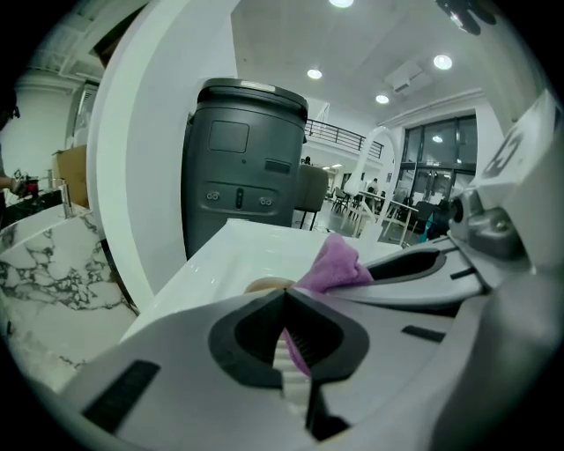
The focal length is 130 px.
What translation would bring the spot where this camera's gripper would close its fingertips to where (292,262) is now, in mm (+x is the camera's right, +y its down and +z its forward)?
(15, 46, 214)

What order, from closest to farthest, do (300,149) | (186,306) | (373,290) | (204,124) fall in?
(373,290)
(186,306)
(204,124)
(300,149)

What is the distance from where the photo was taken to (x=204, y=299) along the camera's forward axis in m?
0.164

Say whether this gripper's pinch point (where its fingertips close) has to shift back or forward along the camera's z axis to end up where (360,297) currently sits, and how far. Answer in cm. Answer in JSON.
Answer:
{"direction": "back", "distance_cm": 4.4}

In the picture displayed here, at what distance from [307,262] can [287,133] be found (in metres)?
0.510

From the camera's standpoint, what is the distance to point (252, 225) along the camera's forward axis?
0.401 m

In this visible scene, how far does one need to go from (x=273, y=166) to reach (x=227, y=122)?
0.834 ft

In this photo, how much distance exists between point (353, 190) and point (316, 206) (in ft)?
3.361

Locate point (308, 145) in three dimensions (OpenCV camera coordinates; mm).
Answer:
(903, -2714, 4216)

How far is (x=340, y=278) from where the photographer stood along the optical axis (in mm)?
91

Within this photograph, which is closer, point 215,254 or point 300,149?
point 215,254

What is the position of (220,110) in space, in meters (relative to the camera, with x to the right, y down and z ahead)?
(-0.240, -0.436, 0.393)

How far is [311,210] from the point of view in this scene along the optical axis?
1248mm

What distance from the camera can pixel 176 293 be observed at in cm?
14.4

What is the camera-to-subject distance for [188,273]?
18.2 centimetres

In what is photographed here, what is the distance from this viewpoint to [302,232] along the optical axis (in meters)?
0.416

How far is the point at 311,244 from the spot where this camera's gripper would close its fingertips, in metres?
0.288

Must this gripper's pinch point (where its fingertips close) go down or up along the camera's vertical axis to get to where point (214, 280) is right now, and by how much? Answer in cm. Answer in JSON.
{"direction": "down", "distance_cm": 4.5}

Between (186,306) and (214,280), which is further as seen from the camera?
(214,280)

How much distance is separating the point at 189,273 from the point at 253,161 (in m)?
0.454

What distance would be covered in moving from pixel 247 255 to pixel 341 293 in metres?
0.261

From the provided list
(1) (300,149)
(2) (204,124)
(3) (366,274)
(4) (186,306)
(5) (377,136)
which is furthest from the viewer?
(1) (300,149)

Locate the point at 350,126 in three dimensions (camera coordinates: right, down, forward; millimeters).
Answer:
(2483, -3587, 3957)

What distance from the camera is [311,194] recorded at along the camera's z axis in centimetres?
115.2

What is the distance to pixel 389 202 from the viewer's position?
12.91 inches

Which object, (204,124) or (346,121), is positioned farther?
(346,121)

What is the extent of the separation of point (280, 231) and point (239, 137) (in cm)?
39.1
